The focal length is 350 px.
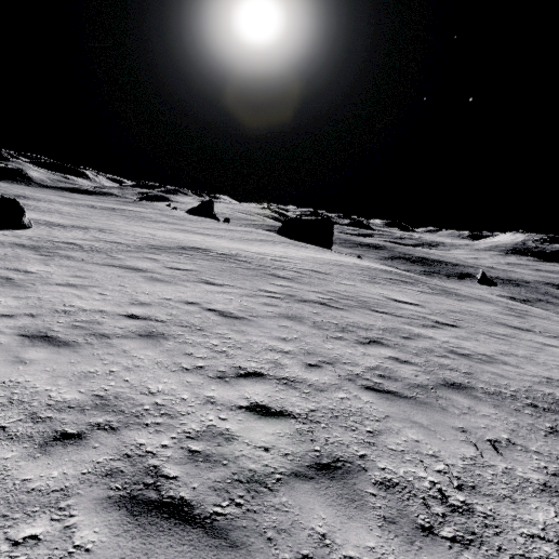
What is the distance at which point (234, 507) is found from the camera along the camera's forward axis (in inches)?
123

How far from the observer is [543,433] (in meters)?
5.75

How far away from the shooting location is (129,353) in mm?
5678

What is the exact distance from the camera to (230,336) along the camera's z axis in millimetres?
7302

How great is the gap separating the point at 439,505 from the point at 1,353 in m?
5.93

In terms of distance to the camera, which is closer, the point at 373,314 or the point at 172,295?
the point at 172,295

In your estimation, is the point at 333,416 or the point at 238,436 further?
the point at 333,416

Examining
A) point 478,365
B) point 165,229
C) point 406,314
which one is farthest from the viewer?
point 165,229

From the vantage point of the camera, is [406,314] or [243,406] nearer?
[243,406]

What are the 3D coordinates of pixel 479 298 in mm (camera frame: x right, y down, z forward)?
(13151, 1241, 23663)

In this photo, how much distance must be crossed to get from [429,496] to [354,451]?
85 cm

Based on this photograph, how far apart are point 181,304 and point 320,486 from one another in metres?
6.31

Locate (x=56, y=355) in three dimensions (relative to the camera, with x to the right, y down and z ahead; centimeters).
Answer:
(-340, 115, 516)

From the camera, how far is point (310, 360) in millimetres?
6800

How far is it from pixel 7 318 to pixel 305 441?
578 cm

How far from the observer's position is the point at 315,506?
10.9ft

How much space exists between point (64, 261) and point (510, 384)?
1387cm

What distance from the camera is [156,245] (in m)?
21.9

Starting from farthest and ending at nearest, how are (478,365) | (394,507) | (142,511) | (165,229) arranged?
(165,229)
(478,365)
(394,507)
(142,511)

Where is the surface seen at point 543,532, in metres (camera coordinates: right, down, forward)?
(2.57, 2.47, 3.65)

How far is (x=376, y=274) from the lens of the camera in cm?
2594

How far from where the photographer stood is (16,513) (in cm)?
266

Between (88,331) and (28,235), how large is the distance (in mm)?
16670
